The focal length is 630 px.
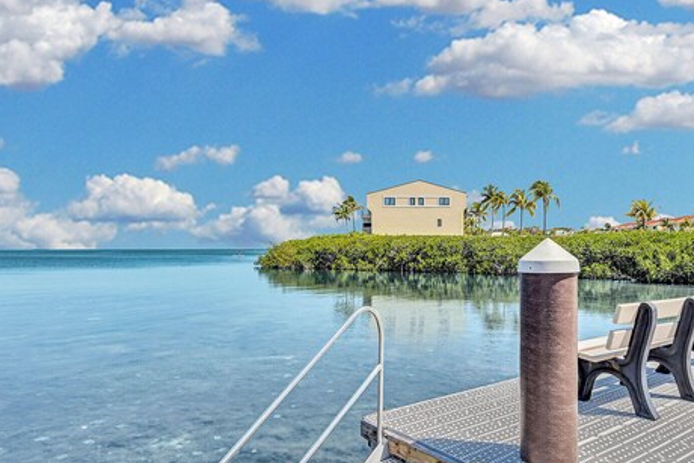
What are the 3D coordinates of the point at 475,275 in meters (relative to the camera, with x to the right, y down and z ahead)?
(9.05, 3.08, 43.51)

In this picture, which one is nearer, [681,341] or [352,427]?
[681,341]

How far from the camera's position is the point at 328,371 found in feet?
36.5

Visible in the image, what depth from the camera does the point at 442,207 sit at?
68914 millimetres

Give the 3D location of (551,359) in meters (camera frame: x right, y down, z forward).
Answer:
(1.35, 0.85, 4.06)

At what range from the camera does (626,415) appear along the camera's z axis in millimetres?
5417

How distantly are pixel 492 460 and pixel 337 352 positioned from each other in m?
8.67

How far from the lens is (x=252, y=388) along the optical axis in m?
10.3

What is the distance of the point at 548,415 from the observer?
413 centimetres

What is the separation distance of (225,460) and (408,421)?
2202mm

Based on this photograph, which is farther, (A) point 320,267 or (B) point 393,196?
(B) point 393,196

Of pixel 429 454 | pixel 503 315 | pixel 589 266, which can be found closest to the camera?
pixel 429 454

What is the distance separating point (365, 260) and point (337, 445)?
1753 inches

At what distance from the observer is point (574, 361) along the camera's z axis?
408 cm

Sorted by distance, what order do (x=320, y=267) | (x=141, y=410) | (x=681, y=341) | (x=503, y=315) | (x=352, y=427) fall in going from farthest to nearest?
(x=320, y=267), (x=503, y=315), (x=141, y=410), (x=352, y=427), (x=681, y=341)

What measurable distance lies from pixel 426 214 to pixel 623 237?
34310mm

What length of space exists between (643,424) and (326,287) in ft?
92.8

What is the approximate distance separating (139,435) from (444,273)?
39.3m

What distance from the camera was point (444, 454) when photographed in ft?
14.5

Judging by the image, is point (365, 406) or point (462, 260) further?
point (462, 260)

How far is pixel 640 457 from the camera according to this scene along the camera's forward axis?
4371 millimetres

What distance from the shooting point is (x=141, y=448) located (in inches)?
296

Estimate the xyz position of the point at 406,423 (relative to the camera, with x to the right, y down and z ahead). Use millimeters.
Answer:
(503, 1610, 5235)
